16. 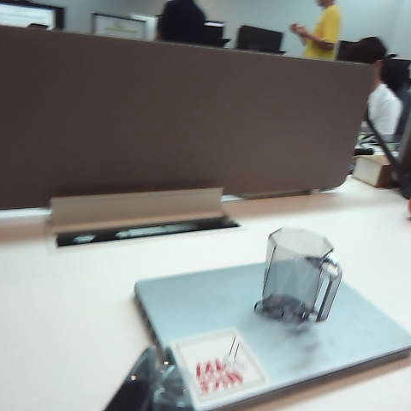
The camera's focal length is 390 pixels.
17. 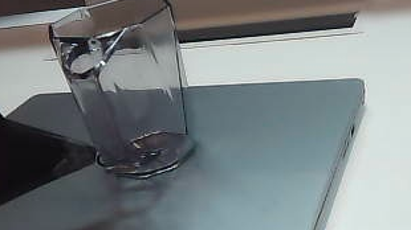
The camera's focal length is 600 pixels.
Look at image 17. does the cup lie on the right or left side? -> left
